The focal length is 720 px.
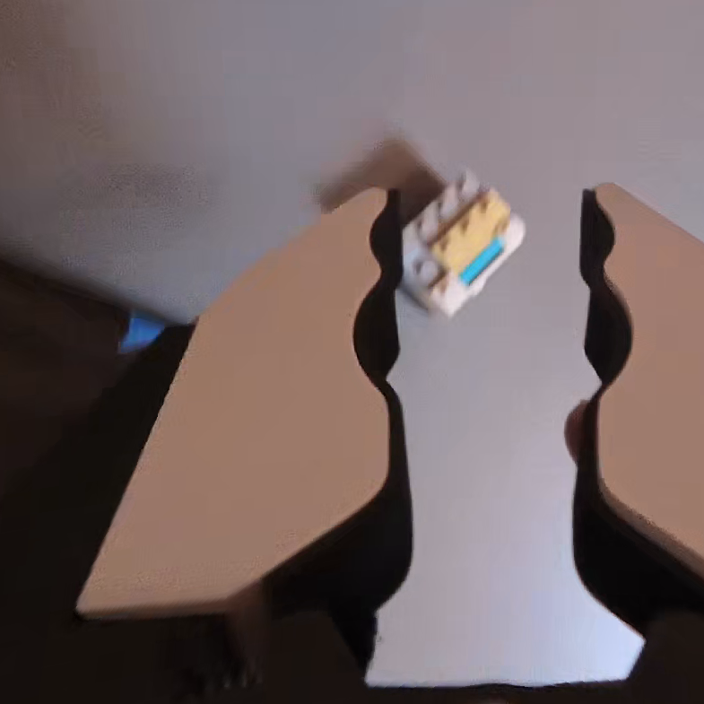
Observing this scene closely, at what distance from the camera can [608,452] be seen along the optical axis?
0.075 m

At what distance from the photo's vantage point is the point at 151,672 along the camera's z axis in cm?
6.7

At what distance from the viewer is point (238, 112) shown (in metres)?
0.191

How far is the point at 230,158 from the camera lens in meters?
0.191

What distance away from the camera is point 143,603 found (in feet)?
0.234

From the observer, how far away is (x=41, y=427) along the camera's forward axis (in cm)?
17.4

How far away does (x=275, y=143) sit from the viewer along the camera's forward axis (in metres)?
0.193

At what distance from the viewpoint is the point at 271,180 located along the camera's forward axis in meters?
0.194

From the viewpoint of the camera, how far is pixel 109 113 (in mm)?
185
